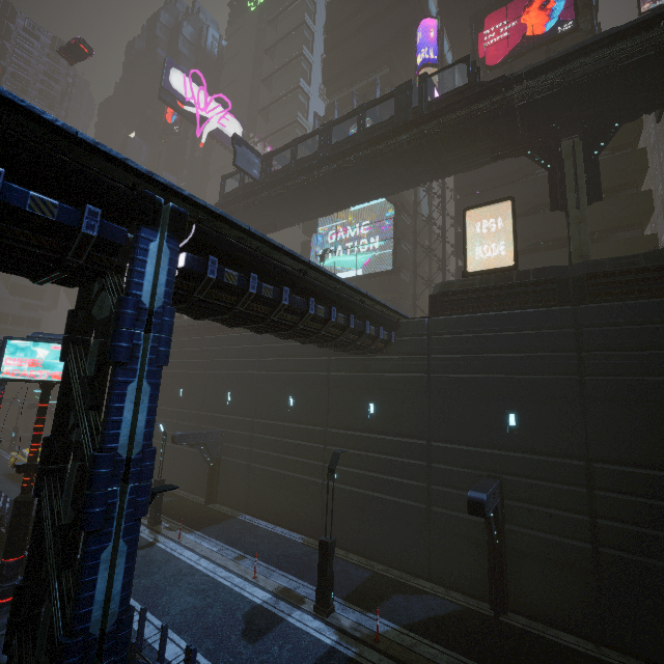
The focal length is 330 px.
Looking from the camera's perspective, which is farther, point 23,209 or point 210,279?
point 210,279

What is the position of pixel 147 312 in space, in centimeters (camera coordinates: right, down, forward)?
(-385, -40, 694)

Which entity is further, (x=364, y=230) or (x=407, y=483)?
(x=364, y=230)

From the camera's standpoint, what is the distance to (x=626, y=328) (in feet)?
40.4

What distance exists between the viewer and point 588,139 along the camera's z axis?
1720 centimetres

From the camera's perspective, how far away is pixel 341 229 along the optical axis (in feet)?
113

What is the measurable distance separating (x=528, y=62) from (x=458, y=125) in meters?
16.9

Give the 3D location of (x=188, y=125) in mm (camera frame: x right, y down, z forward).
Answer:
(-29621, -42667, 68438)

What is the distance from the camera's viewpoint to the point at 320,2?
56281mm

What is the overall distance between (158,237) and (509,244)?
25346 mm

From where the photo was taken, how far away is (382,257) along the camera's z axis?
3106 centimetres

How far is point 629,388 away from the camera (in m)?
12.0

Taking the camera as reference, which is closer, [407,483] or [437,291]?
[407,483]

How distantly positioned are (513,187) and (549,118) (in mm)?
8096

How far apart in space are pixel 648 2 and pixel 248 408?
224ft

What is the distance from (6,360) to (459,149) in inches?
963

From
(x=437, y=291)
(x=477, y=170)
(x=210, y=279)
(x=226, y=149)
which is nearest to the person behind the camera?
(x=210, y=279)

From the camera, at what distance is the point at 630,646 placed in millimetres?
11008

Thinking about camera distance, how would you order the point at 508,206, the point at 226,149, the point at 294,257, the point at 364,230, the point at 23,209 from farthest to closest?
the point at 226,149 → the point at 364,230 → the point at 508,206 → the point at 294,257 → the point at 23,209

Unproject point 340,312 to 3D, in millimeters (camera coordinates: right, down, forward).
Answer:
(364, -793, 13711)

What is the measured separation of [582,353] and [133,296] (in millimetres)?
15361

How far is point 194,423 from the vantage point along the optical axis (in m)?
26.2

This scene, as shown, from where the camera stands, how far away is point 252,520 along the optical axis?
20453mm
